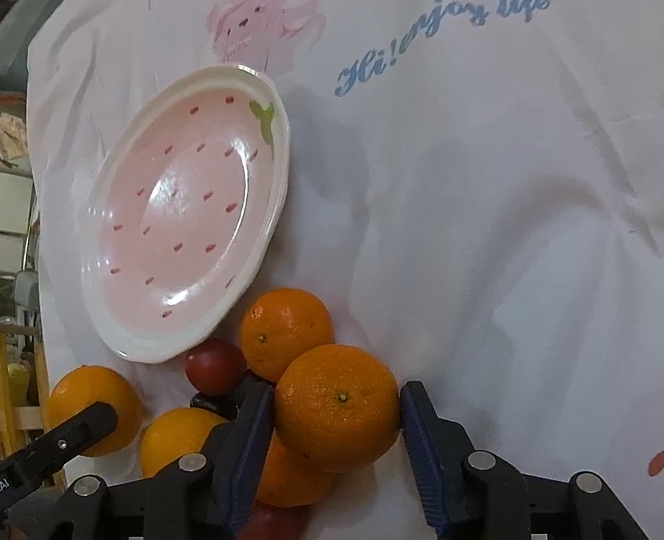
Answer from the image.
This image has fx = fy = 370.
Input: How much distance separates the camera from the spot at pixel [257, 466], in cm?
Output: roughly 8.5 centimeters
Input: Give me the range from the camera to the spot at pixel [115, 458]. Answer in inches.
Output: roughly 8.3 inches
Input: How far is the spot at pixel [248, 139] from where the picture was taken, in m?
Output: roughly 0.213 meters
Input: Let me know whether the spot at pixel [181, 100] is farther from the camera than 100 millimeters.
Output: yes
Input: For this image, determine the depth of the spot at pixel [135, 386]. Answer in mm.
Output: roughly 219 millimeters
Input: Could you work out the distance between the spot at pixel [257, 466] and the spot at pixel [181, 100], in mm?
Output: roughly 249 millimeters
